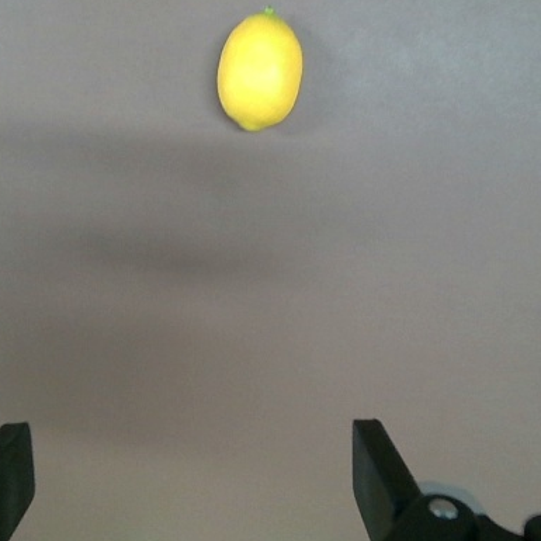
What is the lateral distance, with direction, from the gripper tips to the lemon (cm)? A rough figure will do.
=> 3 cm right to line up with the lemon.
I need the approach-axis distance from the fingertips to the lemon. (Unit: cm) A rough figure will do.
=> 25 cm ahead.
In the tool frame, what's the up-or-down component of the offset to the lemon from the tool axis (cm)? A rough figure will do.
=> Just 15 cm up.
